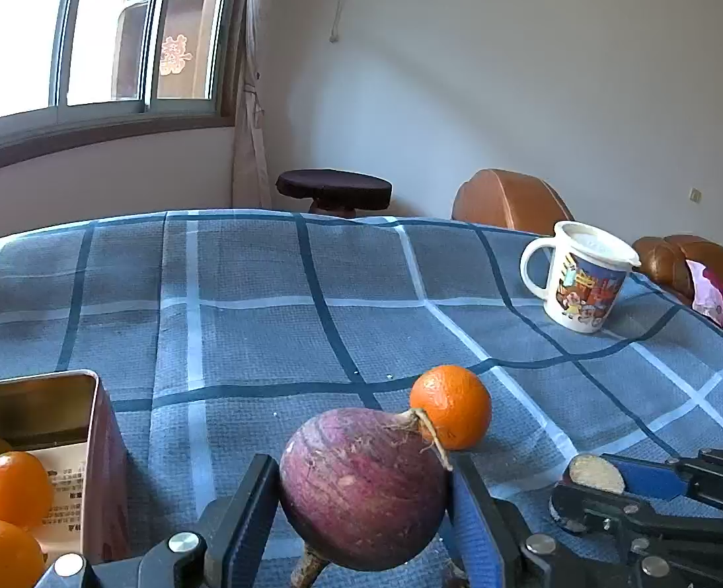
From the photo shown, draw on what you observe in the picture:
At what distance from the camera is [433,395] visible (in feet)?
0.668

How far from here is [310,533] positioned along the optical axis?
0.091 m

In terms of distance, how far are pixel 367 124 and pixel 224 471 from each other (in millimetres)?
2482

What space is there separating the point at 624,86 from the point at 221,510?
285.5cm

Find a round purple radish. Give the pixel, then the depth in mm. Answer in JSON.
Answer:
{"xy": [363, 489], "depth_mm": 90}

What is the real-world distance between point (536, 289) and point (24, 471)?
469 millimetres

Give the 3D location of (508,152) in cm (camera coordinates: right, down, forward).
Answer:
(88.4, -88.9, 227.4)

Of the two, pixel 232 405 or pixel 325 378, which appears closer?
pixel 232 405

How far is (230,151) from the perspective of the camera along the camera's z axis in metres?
2.225

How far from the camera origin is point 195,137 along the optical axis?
1.843m

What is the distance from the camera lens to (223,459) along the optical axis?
0.597 ft

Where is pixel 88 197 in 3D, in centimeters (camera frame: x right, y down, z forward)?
(-98.2, -39.4, 121.3)

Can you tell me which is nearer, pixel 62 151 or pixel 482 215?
pixel 62 151

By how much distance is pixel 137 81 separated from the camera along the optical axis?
56.35 inches

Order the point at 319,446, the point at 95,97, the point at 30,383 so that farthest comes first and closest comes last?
the point at 95,97 → the point at 30,383 → the point at 319,446

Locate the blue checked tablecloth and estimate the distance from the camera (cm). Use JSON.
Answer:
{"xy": [236, 313], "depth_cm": 30.0}

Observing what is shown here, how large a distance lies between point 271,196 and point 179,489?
8.168ft

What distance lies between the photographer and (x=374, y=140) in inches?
94.78

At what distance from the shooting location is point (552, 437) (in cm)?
22.5
